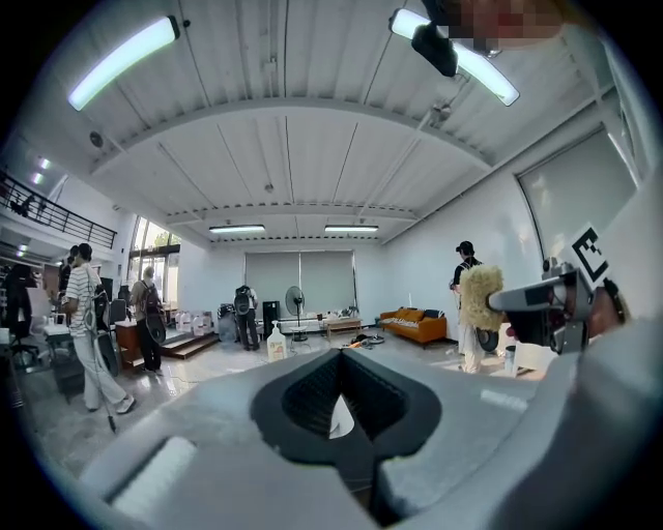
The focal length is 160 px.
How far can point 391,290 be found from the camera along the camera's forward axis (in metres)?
4.537

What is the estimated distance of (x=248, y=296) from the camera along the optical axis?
296.9 centimetres

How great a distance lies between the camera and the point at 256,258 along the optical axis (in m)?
4.360

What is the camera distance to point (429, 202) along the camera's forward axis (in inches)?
106.83

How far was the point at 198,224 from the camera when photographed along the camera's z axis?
113.56 inches

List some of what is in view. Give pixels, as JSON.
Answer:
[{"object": "scrubber", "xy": [480, 298]}]

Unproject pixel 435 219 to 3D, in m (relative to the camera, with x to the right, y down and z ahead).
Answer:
(2.090, -1.024, 2.832)

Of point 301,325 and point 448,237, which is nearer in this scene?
point 448,237

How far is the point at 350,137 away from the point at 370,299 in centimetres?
402.8

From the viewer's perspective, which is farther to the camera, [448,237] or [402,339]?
[402,339]

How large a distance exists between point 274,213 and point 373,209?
6.284 feet

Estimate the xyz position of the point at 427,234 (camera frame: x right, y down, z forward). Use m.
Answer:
(2.026, -0.764, 3.087)

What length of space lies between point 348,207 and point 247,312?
2934mm

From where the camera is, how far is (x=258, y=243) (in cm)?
434.9

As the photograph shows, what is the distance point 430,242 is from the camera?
301.4 cm

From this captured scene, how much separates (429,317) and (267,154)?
12.845 ft

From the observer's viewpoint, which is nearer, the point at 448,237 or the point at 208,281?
the point at 448,237

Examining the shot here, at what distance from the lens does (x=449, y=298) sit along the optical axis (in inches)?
99.96
